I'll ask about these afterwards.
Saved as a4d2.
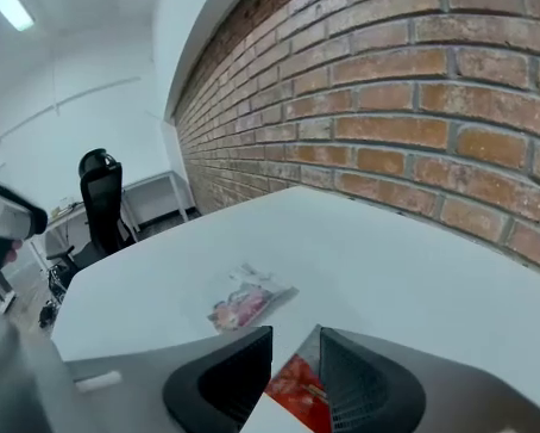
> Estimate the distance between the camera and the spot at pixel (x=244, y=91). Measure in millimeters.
616 millimeters
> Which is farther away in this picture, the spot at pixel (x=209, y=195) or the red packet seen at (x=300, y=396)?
The spot at pixel (x=209, y=195)
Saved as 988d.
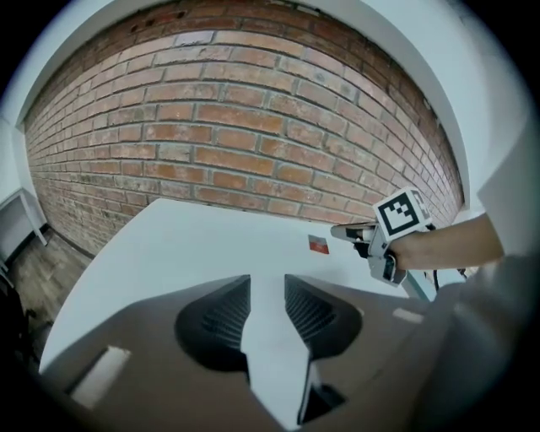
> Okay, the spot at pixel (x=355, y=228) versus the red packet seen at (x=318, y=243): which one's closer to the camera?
The spot at pixel (x=355, y=228)
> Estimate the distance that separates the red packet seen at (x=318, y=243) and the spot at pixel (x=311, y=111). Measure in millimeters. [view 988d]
365 millimeters
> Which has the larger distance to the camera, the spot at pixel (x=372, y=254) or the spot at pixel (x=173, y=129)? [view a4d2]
The spot at pixel (x=173, y=129)
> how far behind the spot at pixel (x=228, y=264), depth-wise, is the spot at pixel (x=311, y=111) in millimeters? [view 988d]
40 millimeters
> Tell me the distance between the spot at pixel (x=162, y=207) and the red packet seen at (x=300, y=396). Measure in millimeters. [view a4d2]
2926 millimeters
